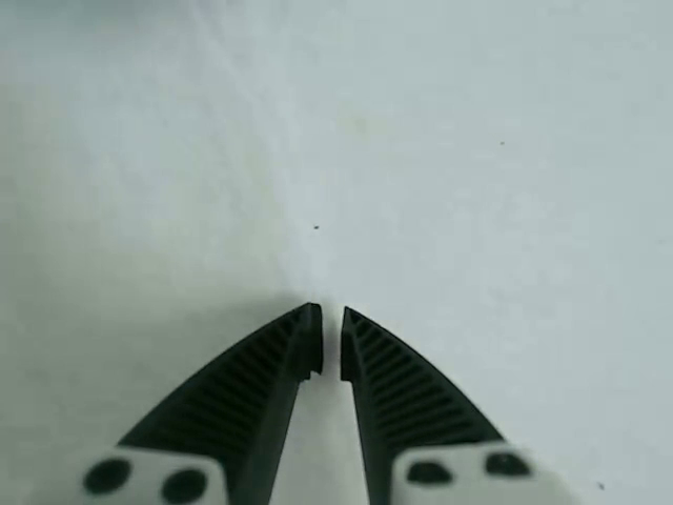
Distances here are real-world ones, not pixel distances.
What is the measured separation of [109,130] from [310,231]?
0.06 metres

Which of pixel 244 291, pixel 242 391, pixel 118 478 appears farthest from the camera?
pixel 244 291

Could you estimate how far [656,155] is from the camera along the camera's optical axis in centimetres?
13.3

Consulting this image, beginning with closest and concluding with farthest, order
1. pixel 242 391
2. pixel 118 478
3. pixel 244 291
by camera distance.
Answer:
pixel 118 478, pixel 242 391, pixel 244 291

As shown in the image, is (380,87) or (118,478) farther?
(380,87)

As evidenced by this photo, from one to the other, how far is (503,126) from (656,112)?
0.04 meters

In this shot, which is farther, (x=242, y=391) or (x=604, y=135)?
(x=604, y=135)

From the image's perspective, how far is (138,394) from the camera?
12.1 centimetres

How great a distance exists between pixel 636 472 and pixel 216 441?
12.4 centimetres

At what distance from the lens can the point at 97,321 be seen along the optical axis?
4.68 inches

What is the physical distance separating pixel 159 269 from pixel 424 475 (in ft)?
0.27

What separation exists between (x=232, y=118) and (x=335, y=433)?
8.7 cm

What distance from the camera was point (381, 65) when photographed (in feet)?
0.41

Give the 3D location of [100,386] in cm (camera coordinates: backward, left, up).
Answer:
(-12.0, 6.2, -3.4)

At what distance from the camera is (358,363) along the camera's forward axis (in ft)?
0.34

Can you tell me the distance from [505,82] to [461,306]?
6.1 cm

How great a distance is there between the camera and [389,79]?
124 millimetres

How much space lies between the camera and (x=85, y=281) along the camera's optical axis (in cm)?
11.8

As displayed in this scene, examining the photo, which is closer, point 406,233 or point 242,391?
point 242,391

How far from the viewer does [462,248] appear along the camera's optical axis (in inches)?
5.06

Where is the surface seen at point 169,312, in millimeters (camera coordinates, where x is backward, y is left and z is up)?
(-121, 45, -15)

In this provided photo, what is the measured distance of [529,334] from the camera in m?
0.13

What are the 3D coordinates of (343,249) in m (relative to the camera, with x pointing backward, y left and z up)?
(-0.125, 0.001, 0.001)
